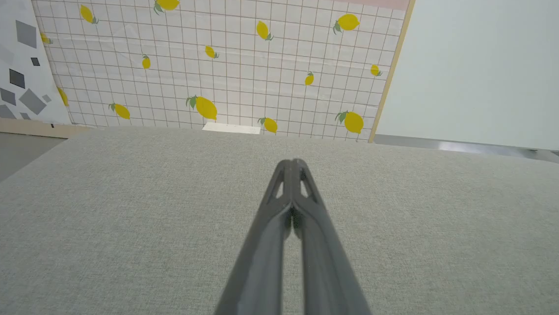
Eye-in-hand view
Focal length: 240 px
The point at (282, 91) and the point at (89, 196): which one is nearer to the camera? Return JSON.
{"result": "point at (89, 196)"}

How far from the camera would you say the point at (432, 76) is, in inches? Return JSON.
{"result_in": 41.0}

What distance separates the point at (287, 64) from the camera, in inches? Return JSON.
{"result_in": 34.1}

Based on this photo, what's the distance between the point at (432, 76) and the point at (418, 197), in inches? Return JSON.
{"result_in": 37.7}

